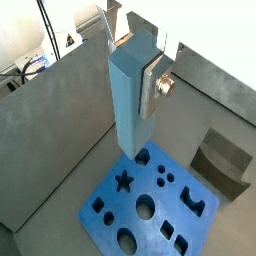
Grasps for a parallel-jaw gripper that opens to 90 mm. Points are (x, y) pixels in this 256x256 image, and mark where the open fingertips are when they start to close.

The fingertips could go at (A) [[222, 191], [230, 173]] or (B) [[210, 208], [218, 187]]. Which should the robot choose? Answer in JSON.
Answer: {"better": "A", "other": "misses"}

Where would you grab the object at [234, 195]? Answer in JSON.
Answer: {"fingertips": [[189, 161], [221, 162]]}

